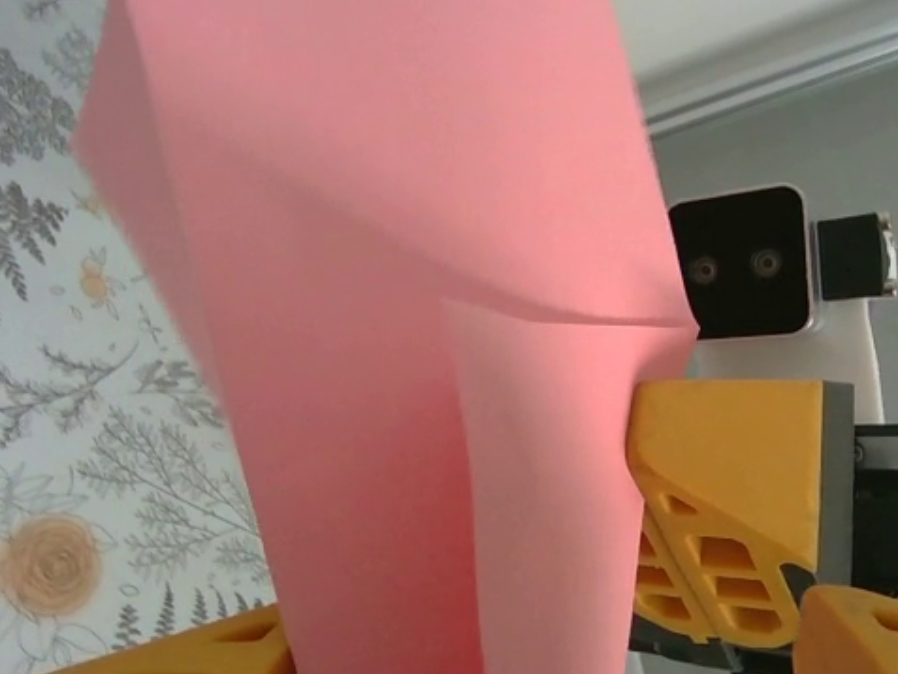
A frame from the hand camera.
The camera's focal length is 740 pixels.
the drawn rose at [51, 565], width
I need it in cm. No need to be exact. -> approximately 4 cm
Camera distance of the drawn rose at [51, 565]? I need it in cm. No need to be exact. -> approximately 29 cm
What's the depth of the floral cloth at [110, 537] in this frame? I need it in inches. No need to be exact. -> approximately 13 in
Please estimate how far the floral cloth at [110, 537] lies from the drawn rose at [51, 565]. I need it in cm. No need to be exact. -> approximately 3 cm
